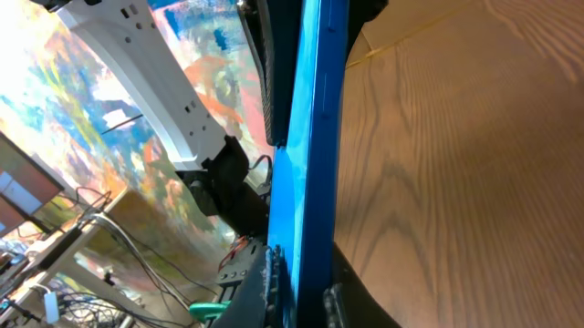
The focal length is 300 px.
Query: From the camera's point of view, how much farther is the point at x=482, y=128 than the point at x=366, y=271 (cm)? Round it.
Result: 5 cm
